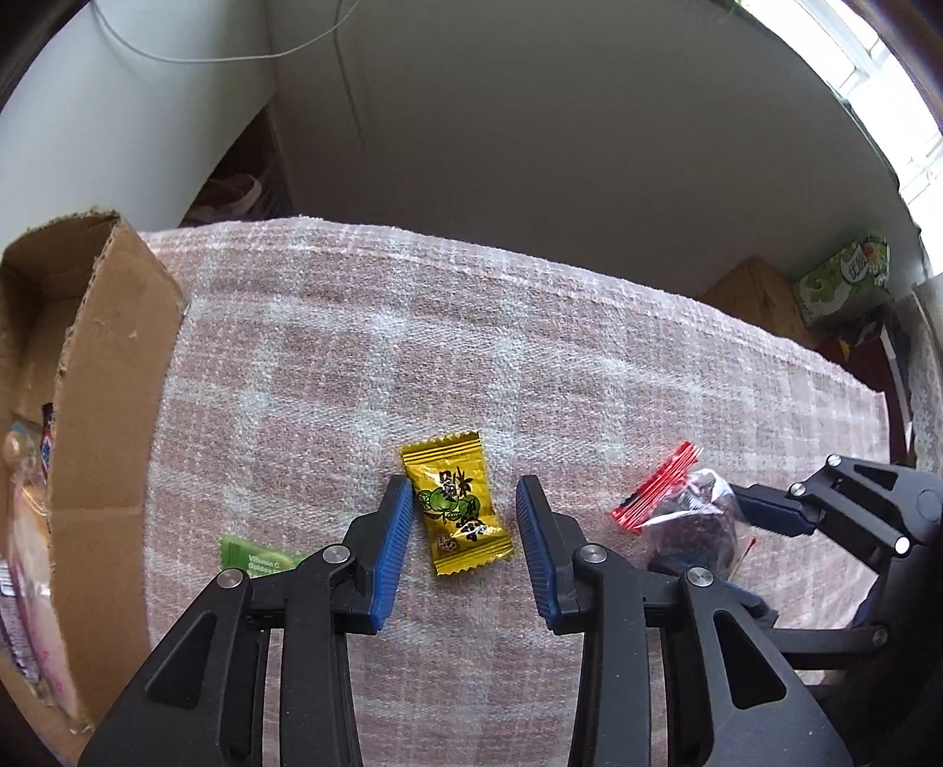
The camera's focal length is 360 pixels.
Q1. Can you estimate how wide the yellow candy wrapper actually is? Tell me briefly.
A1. 2.4 centimetres wide.

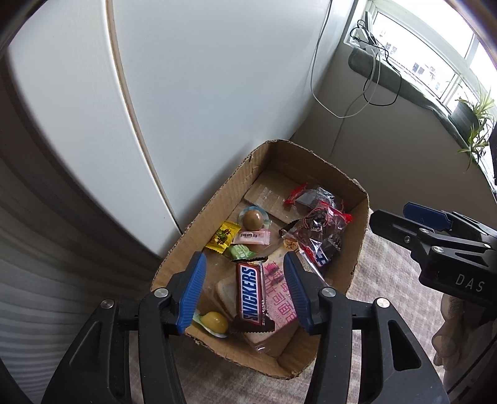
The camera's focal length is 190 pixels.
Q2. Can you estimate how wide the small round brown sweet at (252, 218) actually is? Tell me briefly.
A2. 2.7 centimetres wide.

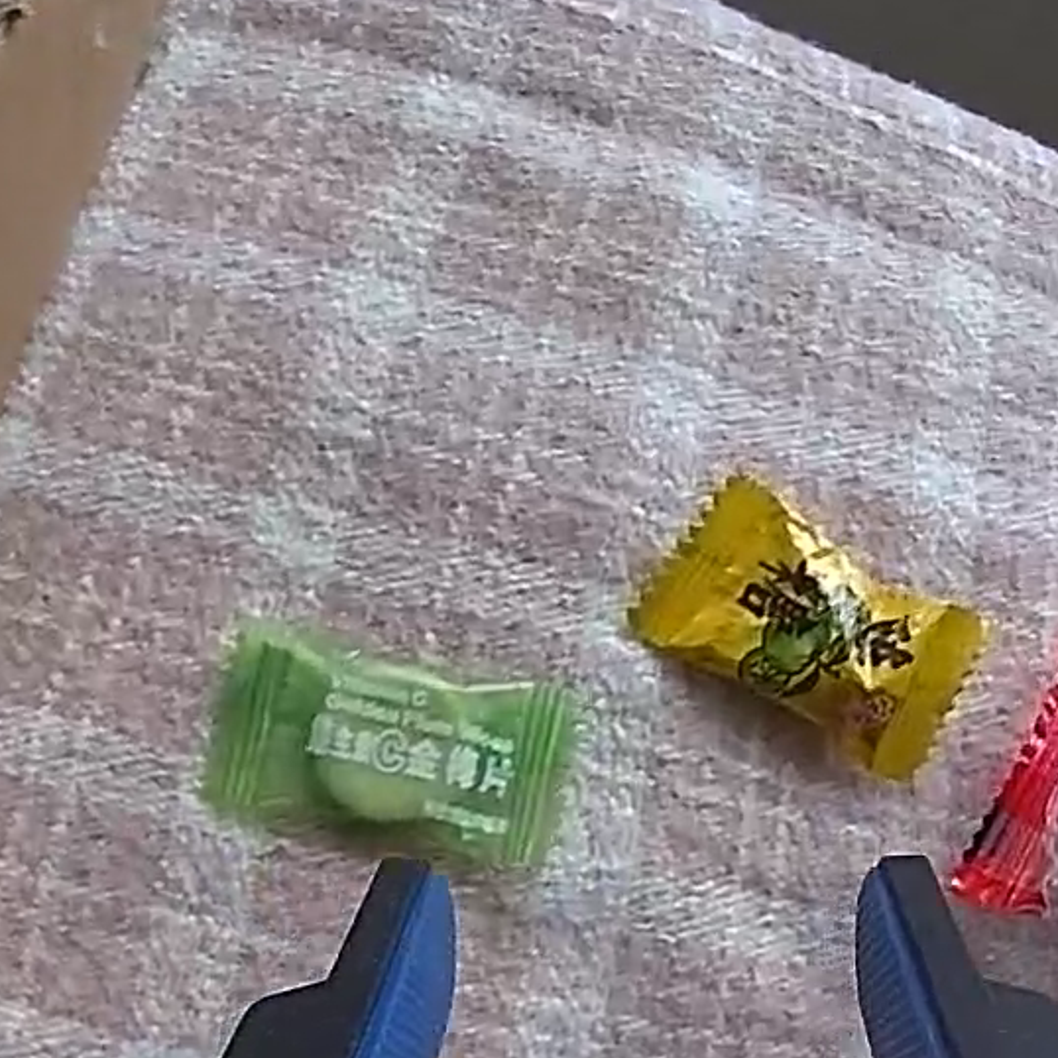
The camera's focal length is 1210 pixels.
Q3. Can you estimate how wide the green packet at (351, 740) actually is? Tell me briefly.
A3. 2.2 centimetres wide.

